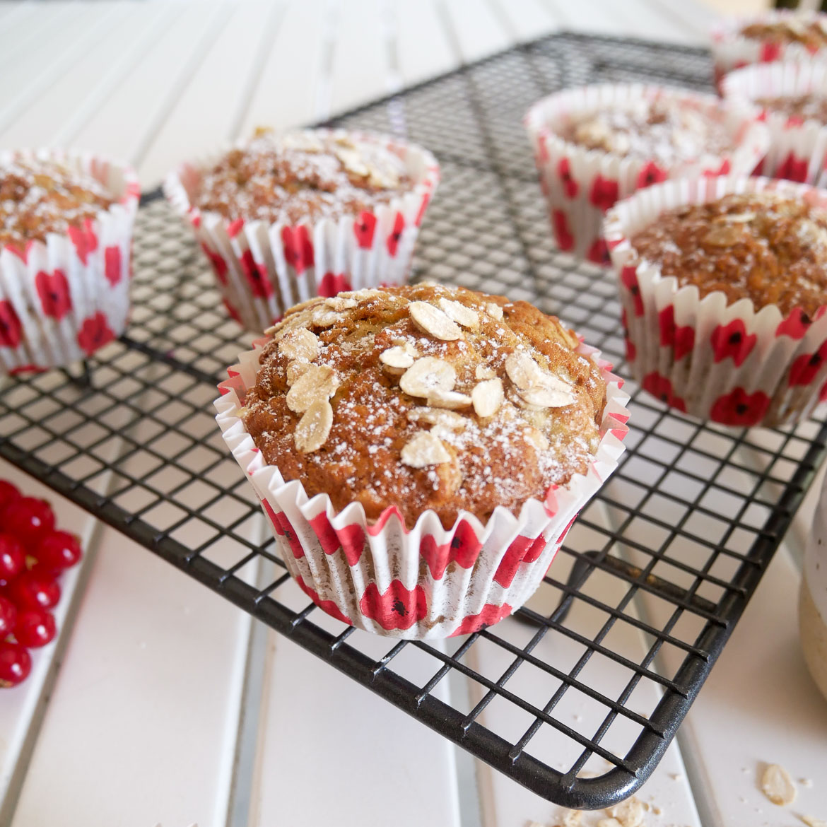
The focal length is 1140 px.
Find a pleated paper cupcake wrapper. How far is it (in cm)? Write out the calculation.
Pixel: (420, 554)
Edge pixels: (271, 524), (555, 548)
Apparent size = sqrt((555 - 271)**2 + (548 - 524)**2) = 285 px
Real size ~ 4.7 cm
Distance from the camera = focal length * real size / apparent size = 1140 * 4.7 / 285 = 18.8 cm
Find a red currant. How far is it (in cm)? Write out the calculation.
Pixel: (34, 591)
Edge pixels: (6, 589), (59, 594)
Apparent size = sqrt((59 - 6)**2 + (594 - 589)**2) = 53 px
Real size ~ 1.0 cm
Distance from the camera = focal length * real size / apparent size = 1140 * 1.0 / 53 = 21.5 cm
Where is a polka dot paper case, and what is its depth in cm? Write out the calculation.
Pixel: (403, 534)
Edge pixels: (218, 411), (579, 507)
Apparent size = sqrt((579 - 218)**2 + (507 - 411)**2) = 374 px
Real size ~ 6.1 cm
Distance from the camera = focal length * real size / apparent size = 1140 * 6.1 / 374 = 18.6 cm
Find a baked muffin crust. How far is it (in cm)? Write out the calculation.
Pixel: (425, 400)
Edge pixels: (247, 395), (601, 410)
Apparent size = sqrt((601 - 247)**2 + (410 - 395)**2) = 354 px
Real size ~ 5.9 cm
Distance from the camera = focal length * real size / apparent size = 1140 * 5.9 / 354 = 19.0 cm
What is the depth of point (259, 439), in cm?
19.4
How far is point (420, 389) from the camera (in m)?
0.19
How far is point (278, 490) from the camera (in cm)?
18.2
